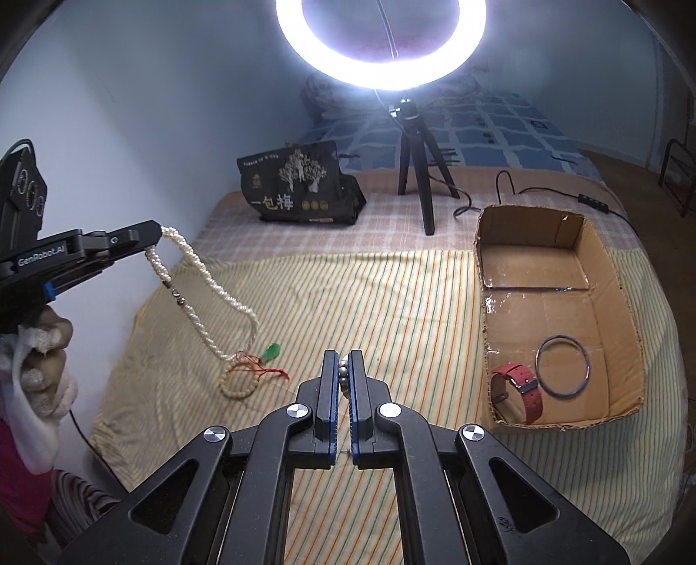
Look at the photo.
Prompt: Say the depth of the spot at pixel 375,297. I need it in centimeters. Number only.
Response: 33.5

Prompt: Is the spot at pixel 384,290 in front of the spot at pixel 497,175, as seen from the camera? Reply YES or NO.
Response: YES.

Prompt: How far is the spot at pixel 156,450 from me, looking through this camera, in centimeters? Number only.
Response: 26.6

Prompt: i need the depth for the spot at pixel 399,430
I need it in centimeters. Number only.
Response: 7.0

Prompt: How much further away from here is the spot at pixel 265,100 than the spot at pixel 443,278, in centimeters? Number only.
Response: 43.2

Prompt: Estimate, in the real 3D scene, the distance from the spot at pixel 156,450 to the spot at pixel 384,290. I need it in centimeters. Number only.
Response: 40.5

